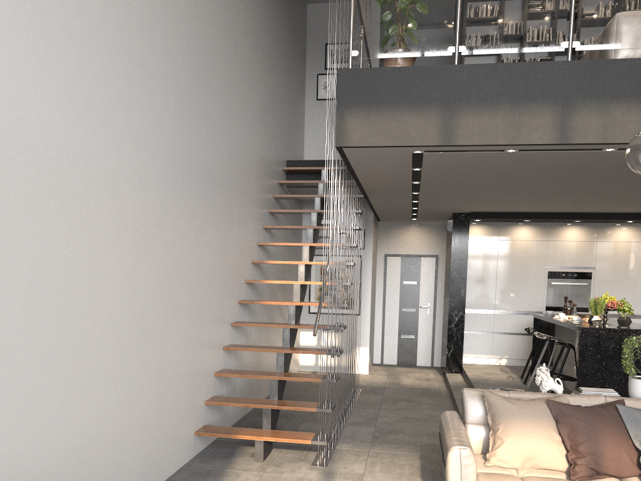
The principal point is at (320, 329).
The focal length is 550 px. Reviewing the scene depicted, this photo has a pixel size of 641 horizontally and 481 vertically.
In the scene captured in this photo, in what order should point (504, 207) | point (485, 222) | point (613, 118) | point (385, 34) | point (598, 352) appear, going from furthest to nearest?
point (485, 222) → point (504, 207) → point (598, 352) → point (385, 34) → point (613, 118)

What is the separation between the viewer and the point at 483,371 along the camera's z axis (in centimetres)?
827

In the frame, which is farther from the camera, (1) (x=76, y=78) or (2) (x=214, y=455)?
(2) (x=214, y=455)

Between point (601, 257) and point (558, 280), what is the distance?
0.72 m

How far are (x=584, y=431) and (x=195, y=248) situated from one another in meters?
3.28

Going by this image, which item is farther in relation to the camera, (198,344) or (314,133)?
(314,133)

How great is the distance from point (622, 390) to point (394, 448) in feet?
8.32

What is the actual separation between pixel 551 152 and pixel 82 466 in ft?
13.5

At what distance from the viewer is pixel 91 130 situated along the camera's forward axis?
3.11 m

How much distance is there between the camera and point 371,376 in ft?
29.6

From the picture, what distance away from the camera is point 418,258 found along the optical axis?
10.0m

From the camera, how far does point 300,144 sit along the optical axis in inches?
344

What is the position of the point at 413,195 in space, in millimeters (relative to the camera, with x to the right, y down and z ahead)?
(1166, -1688, 6872)

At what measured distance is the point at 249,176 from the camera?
6.10 metres

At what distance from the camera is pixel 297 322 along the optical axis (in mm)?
5939

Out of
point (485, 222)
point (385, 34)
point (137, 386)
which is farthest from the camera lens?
point (485, 222)

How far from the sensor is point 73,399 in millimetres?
3045

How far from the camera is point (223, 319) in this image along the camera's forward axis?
5434 mm

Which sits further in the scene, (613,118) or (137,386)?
(613,118)

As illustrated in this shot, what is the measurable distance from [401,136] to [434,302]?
237 inches

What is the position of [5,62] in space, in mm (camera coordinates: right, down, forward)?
(-1405, -1189, 2443)

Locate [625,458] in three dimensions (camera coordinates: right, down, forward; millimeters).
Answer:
(1926, 815, 3465)

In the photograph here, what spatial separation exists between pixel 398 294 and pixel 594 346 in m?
4.73
